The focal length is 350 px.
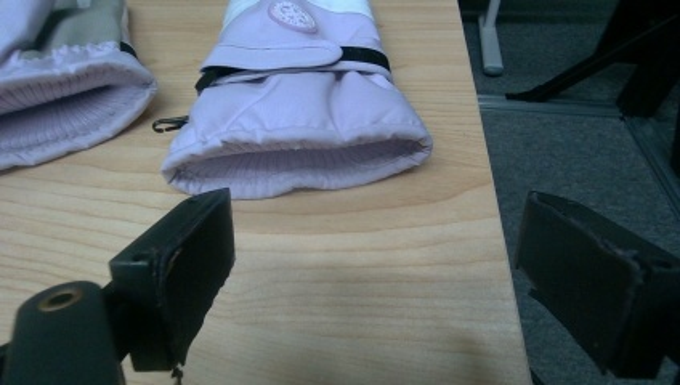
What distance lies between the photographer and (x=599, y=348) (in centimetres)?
6.8

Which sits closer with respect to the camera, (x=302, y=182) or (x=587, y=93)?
(x=302, y=182)

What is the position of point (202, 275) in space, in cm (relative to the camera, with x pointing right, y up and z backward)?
(-3.0, -1.8, -7.6)

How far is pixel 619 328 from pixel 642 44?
4.059 feet

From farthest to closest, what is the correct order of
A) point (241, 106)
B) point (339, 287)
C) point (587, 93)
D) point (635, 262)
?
point (587, 93) > point (241, 106) > point (339, 287) > point (635, 262)

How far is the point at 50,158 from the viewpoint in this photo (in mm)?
186

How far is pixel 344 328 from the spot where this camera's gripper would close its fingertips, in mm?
40

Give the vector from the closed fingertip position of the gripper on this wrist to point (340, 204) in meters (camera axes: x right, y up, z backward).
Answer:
(-0.008, 0.003, -0.045)

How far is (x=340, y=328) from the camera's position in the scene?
120 millimetres

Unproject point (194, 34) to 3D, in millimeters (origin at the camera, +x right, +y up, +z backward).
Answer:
(-119, 131, -286)

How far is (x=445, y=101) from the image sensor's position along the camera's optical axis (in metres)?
0.204

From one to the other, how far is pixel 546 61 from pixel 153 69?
1.538 meters

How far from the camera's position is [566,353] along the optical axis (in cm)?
68.4

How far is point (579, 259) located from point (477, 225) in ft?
0.241

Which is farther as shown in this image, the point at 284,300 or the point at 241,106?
the point at 241,106

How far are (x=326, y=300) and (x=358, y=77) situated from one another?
0.106 metres

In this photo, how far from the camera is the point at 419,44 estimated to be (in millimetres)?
253

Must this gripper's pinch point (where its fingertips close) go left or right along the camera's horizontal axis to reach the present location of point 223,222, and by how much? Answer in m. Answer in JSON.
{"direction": "left", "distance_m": 0.038}

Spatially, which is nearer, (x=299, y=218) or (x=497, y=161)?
(x=299, y=218)

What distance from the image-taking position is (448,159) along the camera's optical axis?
172 millimetres

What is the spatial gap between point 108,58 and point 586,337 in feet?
0.755

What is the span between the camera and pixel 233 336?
12.0cm

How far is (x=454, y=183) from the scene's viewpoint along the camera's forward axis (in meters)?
0.161

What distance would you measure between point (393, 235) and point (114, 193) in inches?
5.40

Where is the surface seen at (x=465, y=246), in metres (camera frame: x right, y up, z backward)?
(0.051, -0.021, -0.139)

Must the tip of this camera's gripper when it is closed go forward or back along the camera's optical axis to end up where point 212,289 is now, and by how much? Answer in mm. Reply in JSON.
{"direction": "back", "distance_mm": 32}

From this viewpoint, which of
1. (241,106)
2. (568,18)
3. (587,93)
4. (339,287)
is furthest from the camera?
(568,18)
